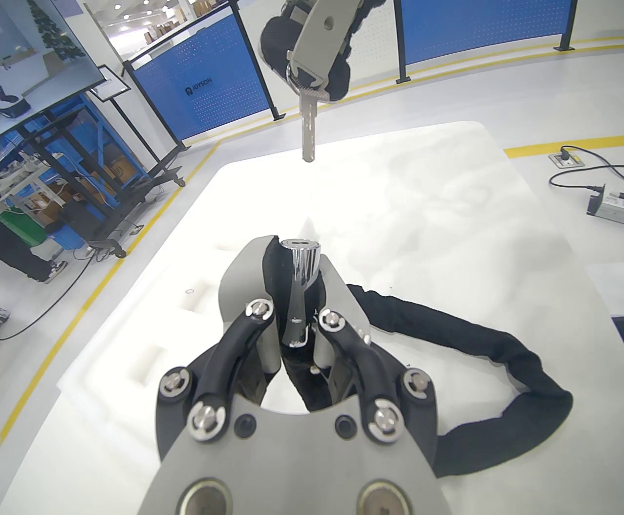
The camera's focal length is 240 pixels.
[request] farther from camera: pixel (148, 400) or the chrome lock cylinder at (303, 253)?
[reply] Pixel (148, 400).
